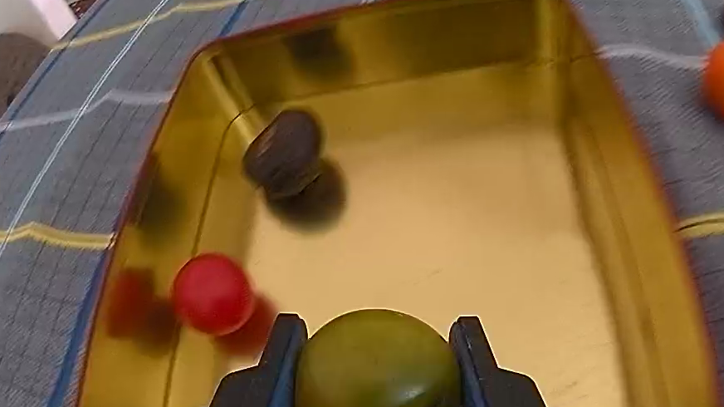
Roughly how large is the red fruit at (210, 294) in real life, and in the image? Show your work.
True span ≈ 3.0 cm
Edges: (194, 257), (228, 332)
Span in pixels = √((228 − 194)² + (332 − 257)²) = 82 px
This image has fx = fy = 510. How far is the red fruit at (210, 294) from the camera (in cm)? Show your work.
Depth = focal length × true span ÷ span in pixels = 510 × 3.0 ÷ 82 = 18.7 cm
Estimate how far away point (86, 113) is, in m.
0.322
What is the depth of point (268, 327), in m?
0.188
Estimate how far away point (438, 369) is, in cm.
9.7
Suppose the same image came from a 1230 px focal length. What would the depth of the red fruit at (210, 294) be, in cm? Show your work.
Depth = focal length × true span ÷ span in pixels = 1230 × 3.0 ÷ 82 = 45.0 cm
